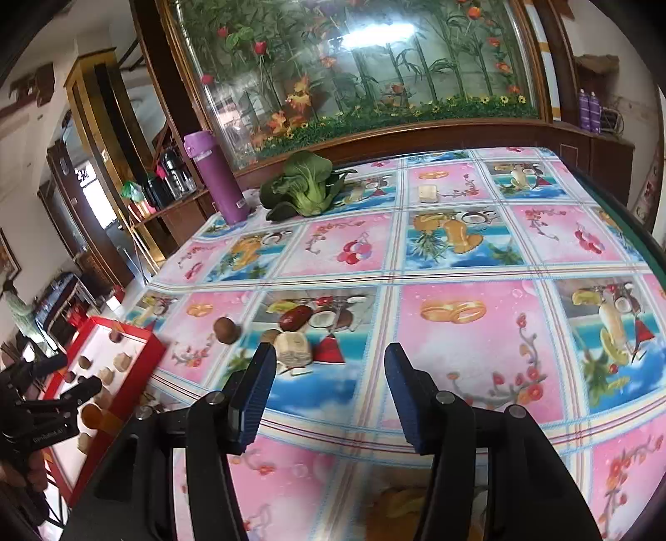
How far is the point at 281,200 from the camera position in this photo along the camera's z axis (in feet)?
1.29

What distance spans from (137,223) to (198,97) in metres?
1.11

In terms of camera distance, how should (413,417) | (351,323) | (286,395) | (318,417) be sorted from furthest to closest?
(351,323) → (286,395) → (318,417) → (413,417)

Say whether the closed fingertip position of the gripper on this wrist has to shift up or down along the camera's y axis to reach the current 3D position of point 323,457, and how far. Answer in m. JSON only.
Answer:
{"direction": "down", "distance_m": 0.072}

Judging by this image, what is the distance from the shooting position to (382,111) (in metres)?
1.02

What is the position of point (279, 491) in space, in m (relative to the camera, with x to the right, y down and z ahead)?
(-0.031, 0.130, 0.117)

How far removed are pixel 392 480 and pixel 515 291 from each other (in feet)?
0.56

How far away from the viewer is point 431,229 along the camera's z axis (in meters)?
0.28

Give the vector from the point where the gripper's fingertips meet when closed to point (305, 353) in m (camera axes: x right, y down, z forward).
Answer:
(-0.019, 0.015, 0.049)

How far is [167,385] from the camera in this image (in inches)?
8.35

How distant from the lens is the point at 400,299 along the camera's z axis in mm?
213

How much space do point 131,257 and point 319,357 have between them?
428.5 cm

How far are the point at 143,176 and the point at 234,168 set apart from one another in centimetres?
105.0

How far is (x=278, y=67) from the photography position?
3.077ft

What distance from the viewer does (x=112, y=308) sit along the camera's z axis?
240.0 cm

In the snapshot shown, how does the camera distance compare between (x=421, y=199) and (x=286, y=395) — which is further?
(x=421, y=199)

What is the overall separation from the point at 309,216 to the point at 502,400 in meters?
0.36

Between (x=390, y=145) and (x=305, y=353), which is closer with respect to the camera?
(x=305, y=353)

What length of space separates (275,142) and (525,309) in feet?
4.53

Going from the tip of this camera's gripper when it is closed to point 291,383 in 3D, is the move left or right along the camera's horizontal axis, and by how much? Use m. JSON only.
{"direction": "left", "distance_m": 0.030}

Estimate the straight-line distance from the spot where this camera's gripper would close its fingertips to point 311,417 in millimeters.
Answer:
63

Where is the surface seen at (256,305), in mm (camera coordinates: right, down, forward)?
(-80, 26, 268)

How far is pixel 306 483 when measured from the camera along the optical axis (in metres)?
0.12

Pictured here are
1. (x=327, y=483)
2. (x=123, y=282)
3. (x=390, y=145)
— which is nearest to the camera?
(x=327, y=483)

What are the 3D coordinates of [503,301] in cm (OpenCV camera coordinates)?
(14.1, 1.6, 17.3)

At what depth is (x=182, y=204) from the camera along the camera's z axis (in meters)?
1.33
